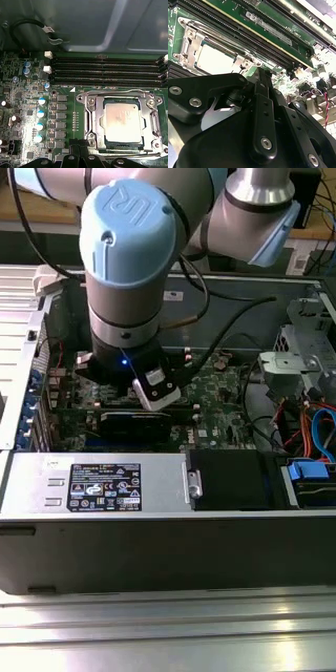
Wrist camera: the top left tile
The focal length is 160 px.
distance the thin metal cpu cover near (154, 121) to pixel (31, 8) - 177 millimetres.
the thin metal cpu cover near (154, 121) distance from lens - 190 millimetres.
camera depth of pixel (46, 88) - 193 millimetres.
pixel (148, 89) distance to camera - 208 millimetres.
